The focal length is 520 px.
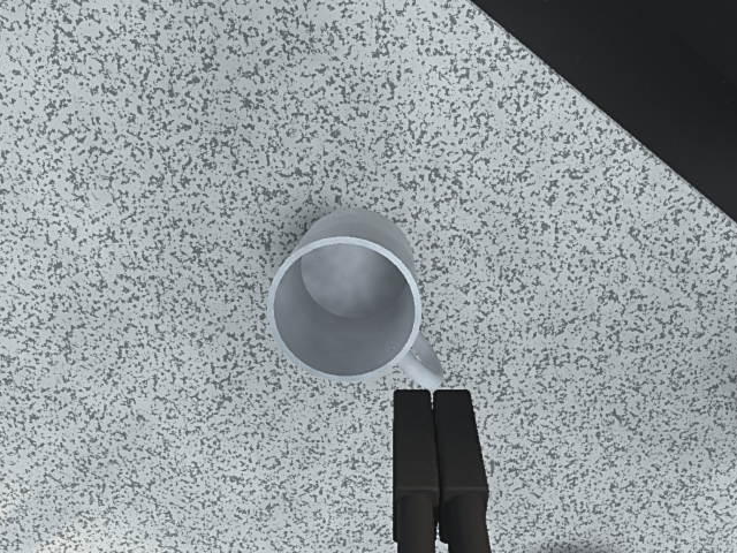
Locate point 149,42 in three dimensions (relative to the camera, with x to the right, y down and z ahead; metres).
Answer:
(-0.119, -0.128, 0.287)

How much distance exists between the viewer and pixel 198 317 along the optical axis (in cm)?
33.2

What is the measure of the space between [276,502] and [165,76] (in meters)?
0.29

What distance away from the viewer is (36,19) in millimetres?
286

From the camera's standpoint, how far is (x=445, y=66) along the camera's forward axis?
0.929 ft

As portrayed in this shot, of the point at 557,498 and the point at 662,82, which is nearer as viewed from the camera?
the point at 557,498

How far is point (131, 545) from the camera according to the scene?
0.39 metres

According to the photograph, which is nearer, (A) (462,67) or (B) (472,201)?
(A) (462,67)

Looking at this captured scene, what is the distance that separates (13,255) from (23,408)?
10.6cm

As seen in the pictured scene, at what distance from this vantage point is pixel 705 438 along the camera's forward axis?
1.125 ft

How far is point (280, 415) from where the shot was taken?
13.79 inches

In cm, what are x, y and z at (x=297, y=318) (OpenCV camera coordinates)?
(-3.8, 2.3, 28.0)

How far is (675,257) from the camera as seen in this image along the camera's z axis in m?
0.31

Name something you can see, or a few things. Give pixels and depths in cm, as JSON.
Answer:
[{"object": "mug", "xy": [351, 302], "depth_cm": 32.1}]

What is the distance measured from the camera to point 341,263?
12.36 inches

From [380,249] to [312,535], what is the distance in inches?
9.93

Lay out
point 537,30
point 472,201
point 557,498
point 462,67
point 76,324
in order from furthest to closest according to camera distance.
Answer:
1. point 537,30
2. point 557,498
3. point 76,324
4. point 472,201
5. point 462,67

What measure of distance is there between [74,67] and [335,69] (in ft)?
0.47
